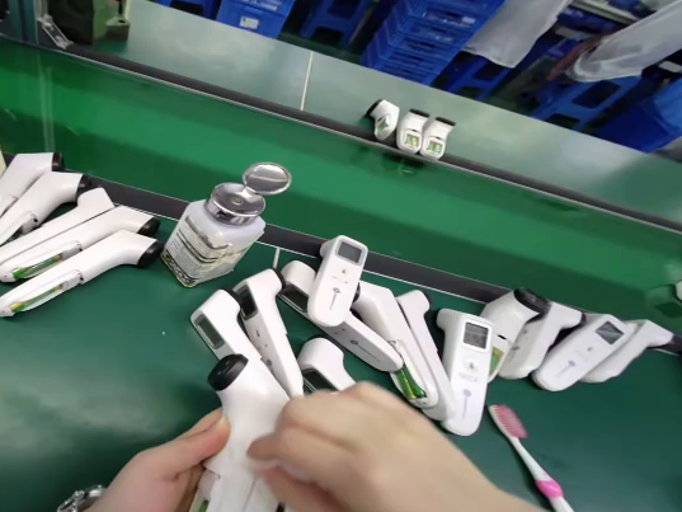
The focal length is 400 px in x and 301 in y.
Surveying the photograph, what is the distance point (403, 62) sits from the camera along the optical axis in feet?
8.817

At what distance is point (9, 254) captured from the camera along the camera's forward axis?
241 mm

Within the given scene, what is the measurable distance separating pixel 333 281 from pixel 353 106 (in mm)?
564

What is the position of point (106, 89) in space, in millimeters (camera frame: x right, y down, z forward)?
(-369, -370, 585)

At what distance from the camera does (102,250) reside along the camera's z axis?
0.934 feet

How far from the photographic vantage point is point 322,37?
2.960 metres

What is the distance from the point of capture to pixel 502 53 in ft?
9.579

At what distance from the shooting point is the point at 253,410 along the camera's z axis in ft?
0.711

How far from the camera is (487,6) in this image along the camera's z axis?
92.75 inches

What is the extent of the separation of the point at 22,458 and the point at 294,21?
11.769ft

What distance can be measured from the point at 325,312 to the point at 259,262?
10.5 cm

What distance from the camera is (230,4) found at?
7.083 ft

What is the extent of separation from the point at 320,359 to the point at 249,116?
530mm

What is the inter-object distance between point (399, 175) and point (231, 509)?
63.1 centimetres

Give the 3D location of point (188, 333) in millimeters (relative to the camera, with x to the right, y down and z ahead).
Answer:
(-123, 88, 315)

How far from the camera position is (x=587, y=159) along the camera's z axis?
4.620 ft

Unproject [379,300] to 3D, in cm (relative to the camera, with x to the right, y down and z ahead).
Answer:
(3.2, 5.6, 40.6)

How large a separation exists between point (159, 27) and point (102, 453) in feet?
3.009
